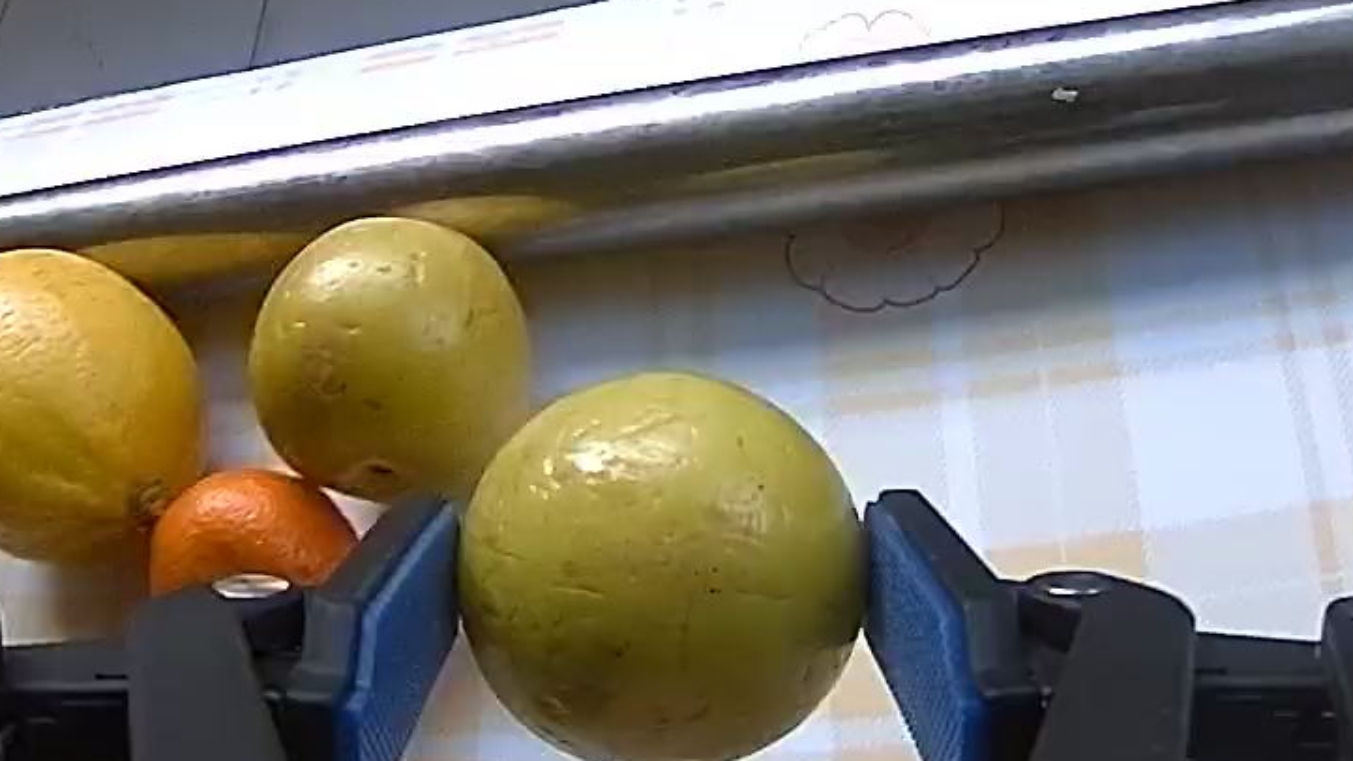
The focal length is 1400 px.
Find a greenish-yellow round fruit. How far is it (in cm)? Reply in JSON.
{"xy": [385, 366], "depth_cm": 20.8}
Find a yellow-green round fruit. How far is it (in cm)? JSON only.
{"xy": [666, 568], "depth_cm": 12.3}
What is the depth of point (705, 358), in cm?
23.5
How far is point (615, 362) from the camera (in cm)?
23.9
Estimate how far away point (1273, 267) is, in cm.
21.2
